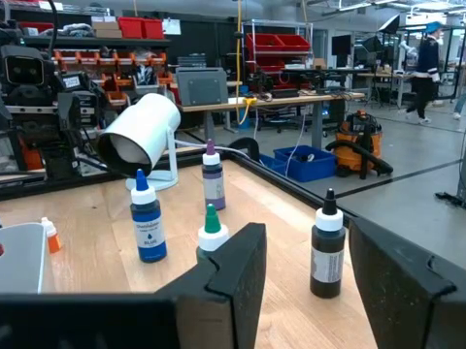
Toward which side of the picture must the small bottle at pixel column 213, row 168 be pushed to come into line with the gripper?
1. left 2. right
2. right
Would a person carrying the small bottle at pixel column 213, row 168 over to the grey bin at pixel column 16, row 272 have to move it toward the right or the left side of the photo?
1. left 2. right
1. left
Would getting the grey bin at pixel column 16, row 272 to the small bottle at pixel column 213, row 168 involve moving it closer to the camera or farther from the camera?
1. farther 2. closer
1. farther
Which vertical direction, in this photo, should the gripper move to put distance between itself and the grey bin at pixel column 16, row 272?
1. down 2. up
2. up
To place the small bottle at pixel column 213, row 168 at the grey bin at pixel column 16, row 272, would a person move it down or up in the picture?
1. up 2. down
2. down
